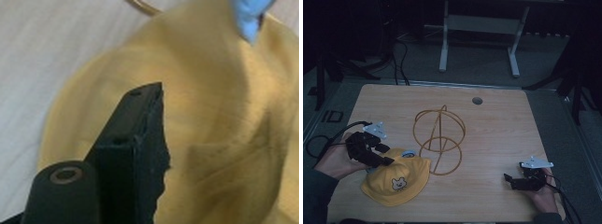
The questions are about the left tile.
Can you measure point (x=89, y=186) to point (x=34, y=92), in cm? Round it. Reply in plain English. Estimated: 21 cm.
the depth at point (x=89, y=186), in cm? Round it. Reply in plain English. Roughly 7 cm from the viewpoint.
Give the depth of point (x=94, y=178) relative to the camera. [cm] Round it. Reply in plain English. 7 cm, roughly.
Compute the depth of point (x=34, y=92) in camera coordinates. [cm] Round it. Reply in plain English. I'd estimate 26 cm.
